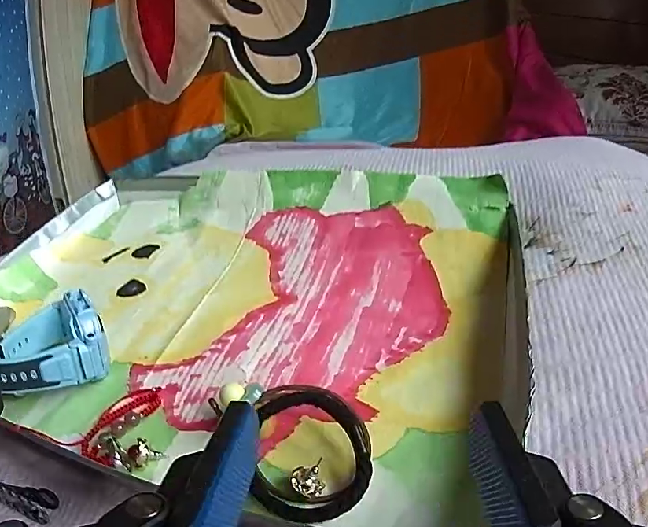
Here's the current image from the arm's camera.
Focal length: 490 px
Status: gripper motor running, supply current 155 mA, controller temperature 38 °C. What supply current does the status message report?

155 mA.

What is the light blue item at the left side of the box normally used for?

It appears to be a wristwatch, which is normally worn to tell the time.

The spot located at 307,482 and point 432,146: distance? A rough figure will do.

It comes to 1.12 meters.

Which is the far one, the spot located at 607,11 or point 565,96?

The spot located at 607,11 is deeper.

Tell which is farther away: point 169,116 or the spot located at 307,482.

Looks like point 169,116.

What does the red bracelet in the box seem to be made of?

It seems to be made of braided cord with small beads and metal charms.

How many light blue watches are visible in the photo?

One.

